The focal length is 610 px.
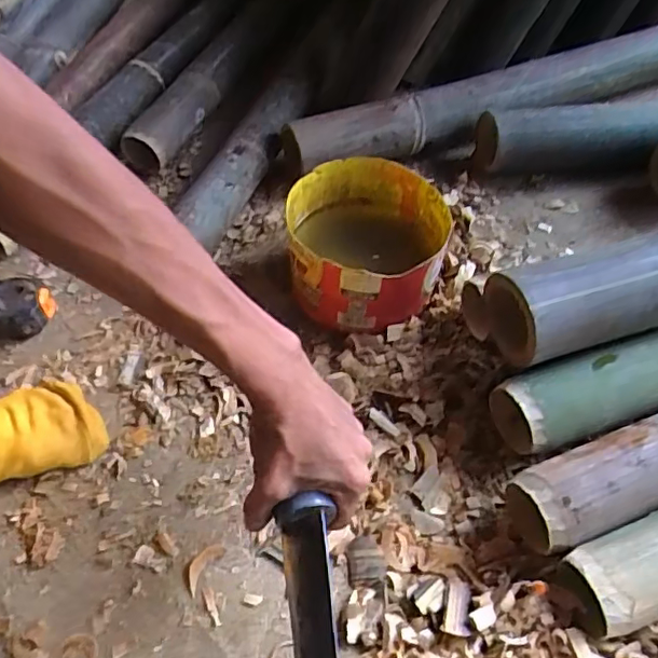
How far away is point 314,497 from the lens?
1.232 feet

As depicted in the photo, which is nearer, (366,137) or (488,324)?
(488,324)

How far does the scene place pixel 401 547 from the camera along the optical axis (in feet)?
1.56

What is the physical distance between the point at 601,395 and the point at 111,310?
46.3 centimetres

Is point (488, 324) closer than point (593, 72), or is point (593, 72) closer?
point (488, 324)

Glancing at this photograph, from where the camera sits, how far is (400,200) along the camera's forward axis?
0.61m

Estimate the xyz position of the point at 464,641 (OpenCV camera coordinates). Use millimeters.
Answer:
(92, 211, 418)

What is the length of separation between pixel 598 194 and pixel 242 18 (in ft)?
1.63

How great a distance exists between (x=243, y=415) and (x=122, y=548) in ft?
0.47

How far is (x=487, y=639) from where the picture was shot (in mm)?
414

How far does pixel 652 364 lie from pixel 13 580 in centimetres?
52.4

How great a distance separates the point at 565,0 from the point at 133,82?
531mm

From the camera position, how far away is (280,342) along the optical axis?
362mm

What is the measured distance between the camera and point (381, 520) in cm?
48.9

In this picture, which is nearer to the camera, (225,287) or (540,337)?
(225,287)

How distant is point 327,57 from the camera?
71.5cm

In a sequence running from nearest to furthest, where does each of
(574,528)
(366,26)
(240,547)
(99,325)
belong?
(574,528)
(240,547)
(99,325)
(366,26)

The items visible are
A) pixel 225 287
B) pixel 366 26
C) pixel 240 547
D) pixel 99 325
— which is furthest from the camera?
pixel 366 26

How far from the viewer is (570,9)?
2.406 ft

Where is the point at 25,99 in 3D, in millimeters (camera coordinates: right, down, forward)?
(-128, -97, 256)

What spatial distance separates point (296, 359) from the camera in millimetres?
369

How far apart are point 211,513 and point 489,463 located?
0.760 ft

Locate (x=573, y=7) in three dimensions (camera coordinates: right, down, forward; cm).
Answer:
(29.7, -39.1, 73.4)
